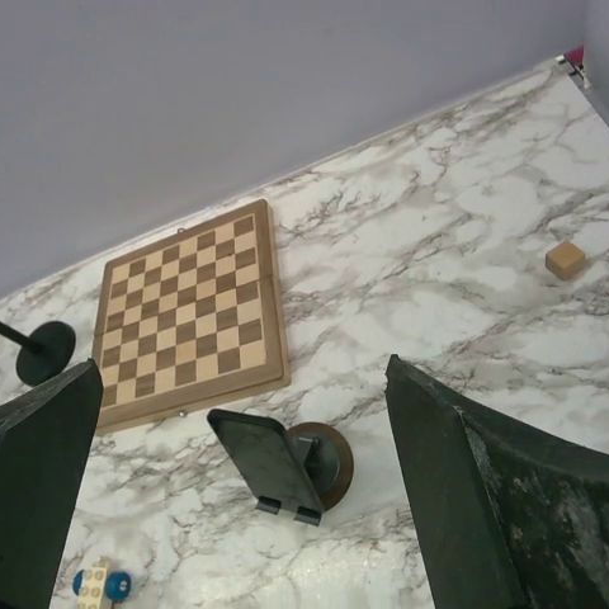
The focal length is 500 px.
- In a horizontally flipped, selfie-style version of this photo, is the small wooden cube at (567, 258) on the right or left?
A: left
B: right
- A
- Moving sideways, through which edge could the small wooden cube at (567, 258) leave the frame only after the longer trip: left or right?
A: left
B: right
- A
